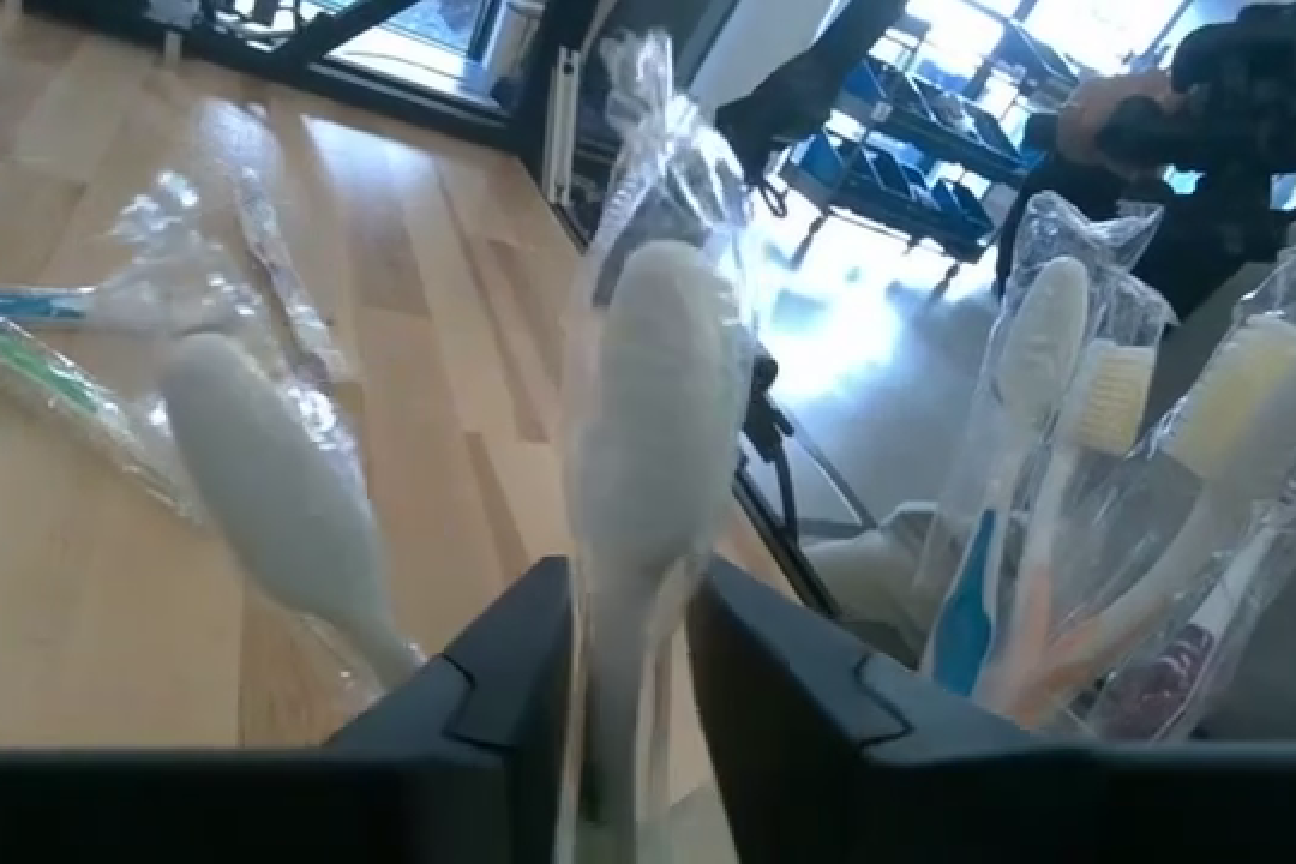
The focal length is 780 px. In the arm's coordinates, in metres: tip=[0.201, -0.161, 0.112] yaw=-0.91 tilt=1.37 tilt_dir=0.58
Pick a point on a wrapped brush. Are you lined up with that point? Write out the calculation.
Wrapped brush: pixel (649, 433)
Spot straight below the gripper: (636, 574)
Offset right in the picture ≈ -0.010 m
Offset up in the picture ≈ -0.003 m
Picture right, in the arm's axes = (cos(yaw), sin(yaw)) = (cos(-0.91), sin(-0.91)) = (0.614, -0.790)
Picture up, in the arm's axes = (-sin(yaw), cos(yaw)) = (0.790, 0.614)
Move = offset right × picture right + offset up × picture up = -0.010 × (0.614, -0.790) + (-0.003) × (0.790, 0.614) = (-0.009, 0.006) m
Goal = tip + move = (0.201, -0.161) + (-0.009, 0.006) = (0.192, -0.155) m
Length of the move = √((-0.009)² + 0.006²) = 0.011 m
Lined up (within 0.02 m)? 0.011 < 0.02, so yes
